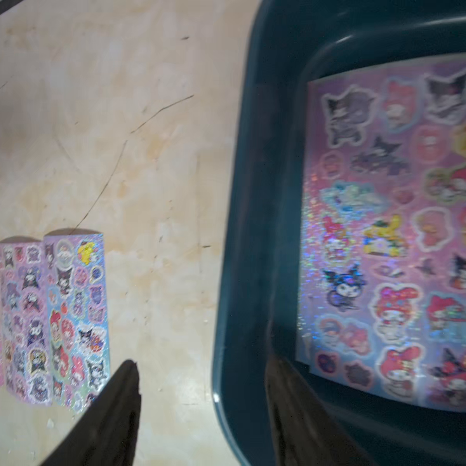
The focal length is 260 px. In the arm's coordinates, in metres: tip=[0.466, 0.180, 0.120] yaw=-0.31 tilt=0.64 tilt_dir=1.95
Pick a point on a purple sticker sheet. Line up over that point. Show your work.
Purple sticker sheet: at (403, 209)
Going straight down, the gripper lands at: (256, 314)
Gap right in the picture ≈ 0.078 m
Gap up in the picture ≈ 0.059 m
Picture right, in the arm's axes = (cos(yaw), sin(yaw)) = (cos(-0.31), sin(-0.31)) = (0.952, -0.305)
Picture up, in the arm's axes = (-sin(yaw), cos(yaw)) = (0.305, 0.952)
Move = gap right · picture right + gap up · picture up = 0.078 · (0.952, -0.305) + 0.059 · (0.305, 0.952) = (0.092, 0.032) m
Target = tip + move = (0.466, 0.180) + (0.092, 0.032) = (0.558, 0.212) m
Length of the move = √(0.092² + 0.032²) = 0.097 m
Lined up before the move (within 0.02 m)? 0.097 ≥ 0.02, so no
